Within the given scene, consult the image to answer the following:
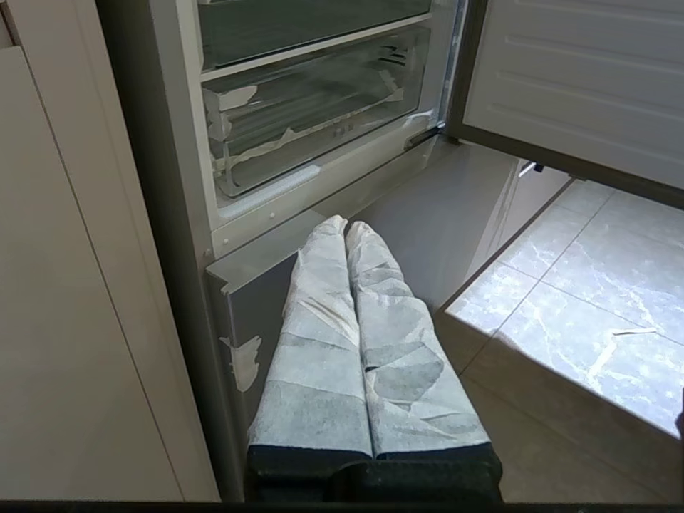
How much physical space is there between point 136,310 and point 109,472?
0.989ft

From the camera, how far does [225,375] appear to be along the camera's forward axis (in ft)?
2.131

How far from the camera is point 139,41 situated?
39.3 cm

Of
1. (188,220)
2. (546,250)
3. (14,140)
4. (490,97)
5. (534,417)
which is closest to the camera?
(14,140)

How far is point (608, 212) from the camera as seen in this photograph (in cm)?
226.3

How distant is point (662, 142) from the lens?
651 millimetres

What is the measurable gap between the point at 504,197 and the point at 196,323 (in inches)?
45.96

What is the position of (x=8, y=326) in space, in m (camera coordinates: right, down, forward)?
(-0.327, 0.069, 0.425)

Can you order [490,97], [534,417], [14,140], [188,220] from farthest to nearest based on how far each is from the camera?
[534,417]
[490,97]
[188,220]
[14,140]

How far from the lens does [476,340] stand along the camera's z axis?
1604 millimetres

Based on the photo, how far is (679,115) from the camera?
2.047ft

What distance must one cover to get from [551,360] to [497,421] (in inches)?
13.29

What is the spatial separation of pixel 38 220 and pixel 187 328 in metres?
0.278

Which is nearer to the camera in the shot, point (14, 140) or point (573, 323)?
point (14, 140)

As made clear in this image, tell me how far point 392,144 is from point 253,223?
12.68 inches

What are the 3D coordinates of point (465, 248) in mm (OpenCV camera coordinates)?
(378, -23, 1480)

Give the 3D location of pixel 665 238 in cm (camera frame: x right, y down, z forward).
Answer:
(139.5, -7.7, 211.9)

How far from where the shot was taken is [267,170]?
1.987 feet

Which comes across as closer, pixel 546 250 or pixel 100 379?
pixel 100 379

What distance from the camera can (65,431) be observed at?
1.783 feet

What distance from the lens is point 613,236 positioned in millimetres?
2114

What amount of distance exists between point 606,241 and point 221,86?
2038 millimetres

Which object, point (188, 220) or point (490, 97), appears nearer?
point (188, 220)
